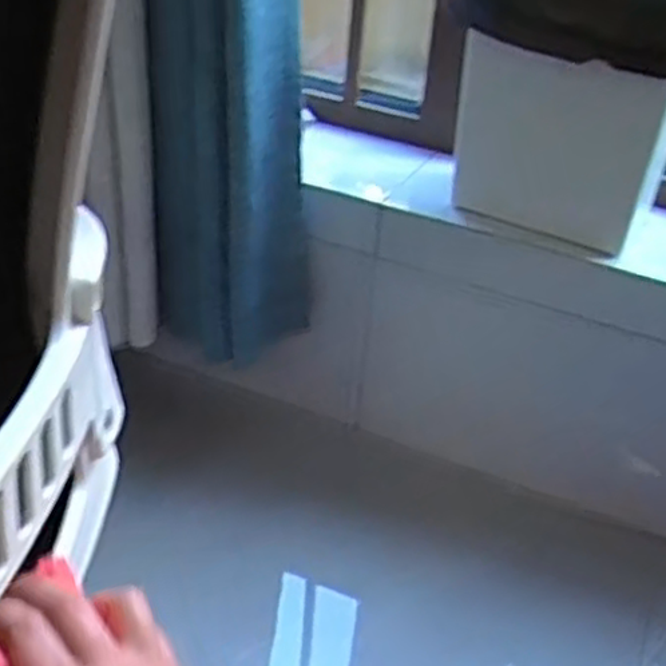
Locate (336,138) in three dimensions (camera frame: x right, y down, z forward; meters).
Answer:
(0.005, -0.275, 1.265)

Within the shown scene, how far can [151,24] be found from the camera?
958mm

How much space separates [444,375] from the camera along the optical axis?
4.458 feet

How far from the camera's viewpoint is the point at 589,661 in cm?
141.4

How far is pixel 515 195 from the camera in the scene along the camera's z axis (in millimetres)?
1066

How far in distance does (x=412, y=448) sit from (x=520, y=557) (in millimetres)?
242

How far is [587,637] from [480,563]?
21.2 centimetres

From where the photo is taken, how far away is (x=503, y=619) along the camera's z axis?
1545mm

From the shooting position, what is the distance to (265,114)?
98.6 centimetres

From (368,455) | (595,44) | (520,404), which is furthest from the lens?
(368,455)

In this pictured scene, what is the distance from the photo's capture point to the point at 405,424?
4.743 ft

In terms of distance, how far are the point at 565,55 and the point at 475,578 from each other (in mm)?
939

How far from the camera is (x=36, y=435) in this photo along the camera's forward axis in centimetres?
37.9

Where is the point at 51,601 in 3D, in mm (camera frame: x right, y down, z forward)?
(-128, 122, 413)

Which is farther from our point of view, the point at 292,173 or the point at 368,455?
the point at 368,455

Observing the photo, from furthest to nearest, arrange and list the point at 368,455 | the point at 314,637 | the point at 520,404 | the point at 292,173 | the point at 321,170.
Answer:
the point at 314,637 > the point at 368,455 > the point at 520,404 > the point at 321,170 > the point at 292,173

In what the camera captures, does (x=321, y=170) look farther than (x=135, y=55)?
Yes

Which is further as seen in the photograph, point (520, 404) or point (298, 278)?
point (520, 404)

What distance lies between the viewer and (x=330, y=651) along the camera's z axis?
6.142 ft

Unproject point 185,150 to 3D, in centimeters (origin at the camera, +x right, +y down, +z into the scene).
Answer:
(-16.4, -20.4, 100.7)

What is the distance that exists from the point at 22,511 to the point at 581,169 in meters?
0.796

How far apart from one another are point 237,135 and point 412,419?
0.636 m

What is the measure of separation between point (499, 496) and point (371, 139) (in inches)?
22.70
